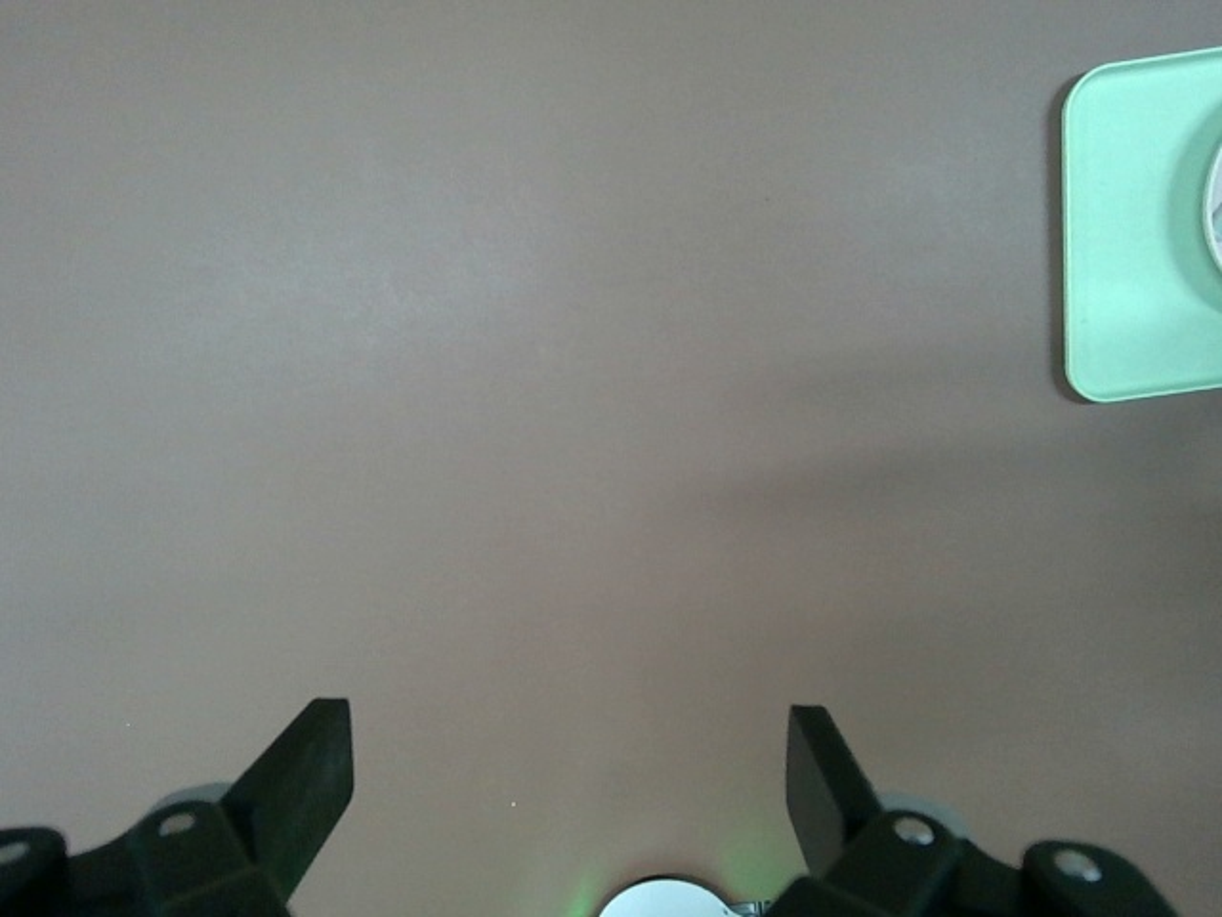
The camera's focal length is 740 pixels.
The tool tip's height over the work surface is 0.48 m.
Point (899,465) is 0.00 m above the work surface.
